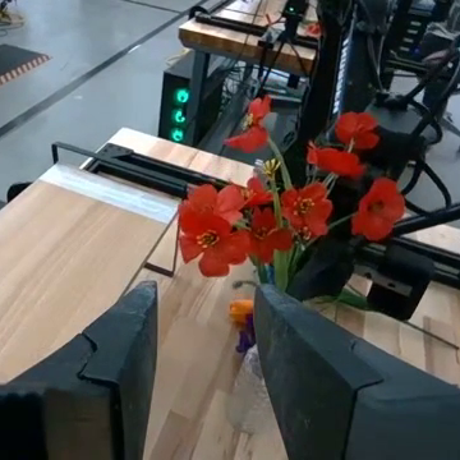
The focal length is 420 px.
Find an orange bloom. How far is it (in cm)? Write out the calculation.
Location: (357, 125)
Endpoints: (335, 130), (373, 130)
Size in pixels = 373 - 335 = 38 px
Actual size ~ 3.2 cm
Depth = focal length * actual size / size in pixels = 420 * 3.2 / 38 = 35.4 cm
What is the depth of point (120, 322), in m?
0.080
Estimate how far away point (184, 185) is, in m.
0.817
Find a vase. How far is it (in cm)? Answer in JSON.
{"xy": [252, 419], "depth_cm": 50.3}
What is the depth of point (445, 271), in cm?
70.6
